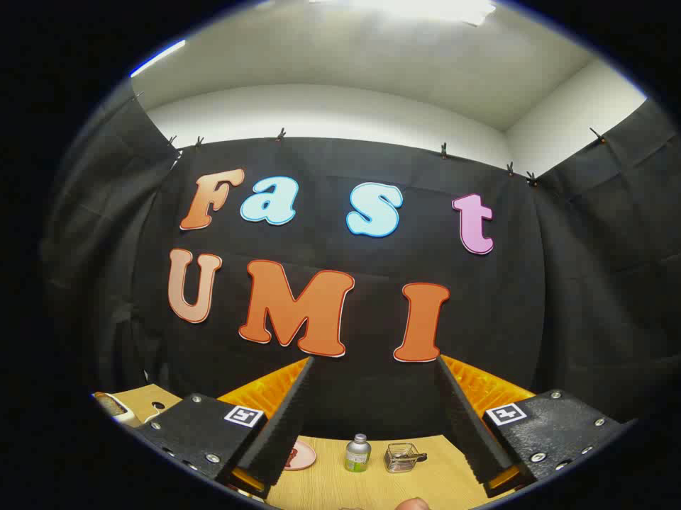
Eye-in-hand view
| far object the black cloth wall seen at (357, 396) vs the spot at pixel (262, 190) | the spot at pixel (262, 190) |
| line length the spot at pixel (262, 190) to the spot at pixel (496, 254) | 0.97 meters |
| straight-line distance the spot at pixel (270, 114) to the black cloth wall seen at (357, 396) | 2.58 meters |
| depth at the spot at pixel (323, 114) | 1.84 meters |
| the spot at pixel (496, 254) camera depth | 0.74 meters |
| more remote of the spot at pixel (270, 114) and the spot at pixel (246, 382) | the spot at pixel (270, 114) |
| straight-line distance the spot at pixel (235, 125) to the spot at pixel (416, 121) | 1.79 meters |
